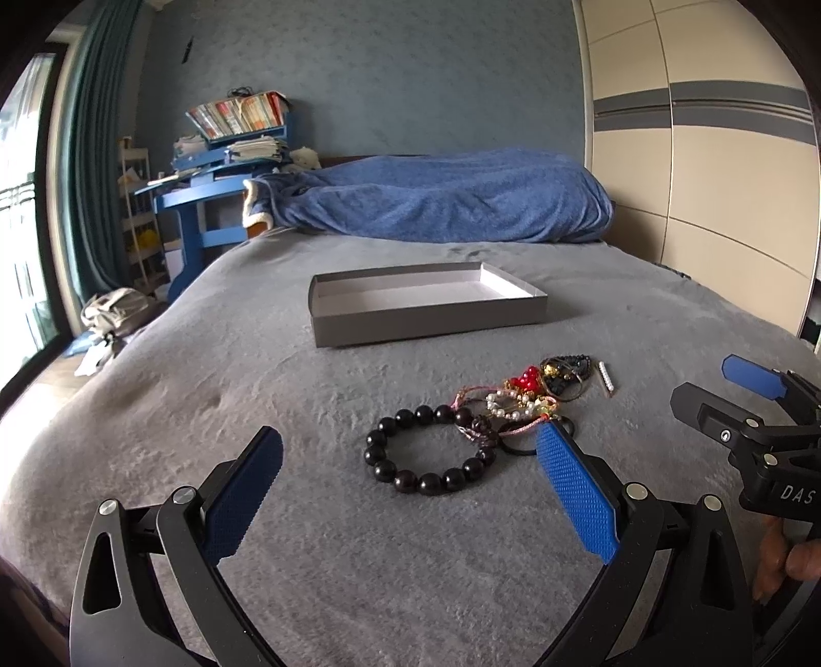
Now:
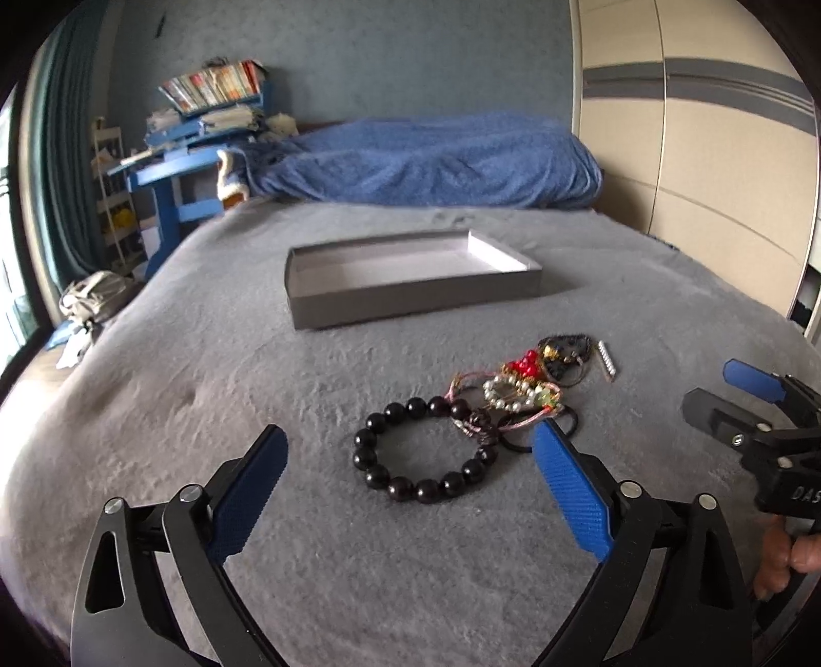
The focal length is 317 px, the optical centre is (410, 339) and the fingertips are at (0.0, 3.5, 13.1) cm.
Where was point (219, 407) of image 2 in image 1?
[243, 410]
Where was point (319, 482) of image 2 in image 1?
[332, 474]
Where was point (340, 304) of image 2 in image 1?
[358, 325]
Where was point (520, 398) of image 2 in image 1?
[519, 409]
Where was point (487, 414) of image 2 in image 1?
[488, 421]
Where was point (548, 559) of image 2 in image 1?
[540, 549]
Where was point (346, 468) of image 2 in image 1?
[357, 464]
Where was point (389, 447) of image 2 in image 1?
[398, 448]
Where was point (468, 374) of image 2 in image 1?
[473, 388]
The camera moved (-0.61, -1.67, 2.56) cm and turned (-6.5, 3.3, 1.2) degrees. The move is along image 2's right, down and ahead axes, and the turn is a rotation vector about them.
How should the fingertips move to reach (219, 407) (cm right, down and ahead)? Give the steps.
Same point in image 1: (243, 410)
Lens distortion: significant, but it mostly cancels in the depth
Without the rotation = (243, 410) rotated by (6.5, -3.3, -1.2) degrees = (224, 378)
Disparity in y = 378 - 407 = -29 px
Pixels from centre = 378 - 339 = 39 px
Depth = (focal length * move down - pixels from centre * move ahead) / disparity = (317 * (-1.67) - 39 * 2.56) / (-29) = (-529.39 - 99.84) / (-29) = -629.23 / (-29) = 21.7 cm
Right of the camera ~ -15.4 cm
Down from the camera ~ 5.4 cm
From the fingertips = (right, down, depth) - fingertips = (-15.4, 5.4, 21.7) - (0.0, 3.5, 13.1) = (-15.4, 1.9, 8.6) cm
Between the fingers? no
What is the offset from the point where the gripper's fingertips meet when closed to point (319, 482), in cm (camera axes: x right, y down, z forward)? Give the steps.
Same point in image 1: (332, 474)
Lens distortion: significant, but it mostly cancels in the depth
Without the rotation = (332, 474) rotated by (6.5, -3.3, -1.2) degrees = (318, 437)
Disparity in y = 437 - 482 = -45 px
Pixels from centre = 437 - 339 = 98 px
Depth = (focal length * move down - pixels from centre * move ahead) / disparity = (317 * (-1.67) - 98 * 2.56) / (-45) = (-529.39 - 250.88) / (-45) = -780.27 / (-45) = 17.3 cm
Right of the camera ~ -5.6 cm
Down from the camera ~ 8.7 cm
From the fingertips = (right, down, depth) - fingertips = (-5.6, 8.7, 17.3) - (0.0, 3.5, 13.1) = (-5.6, 5.2, 4.2) cm
Between the fingers? no
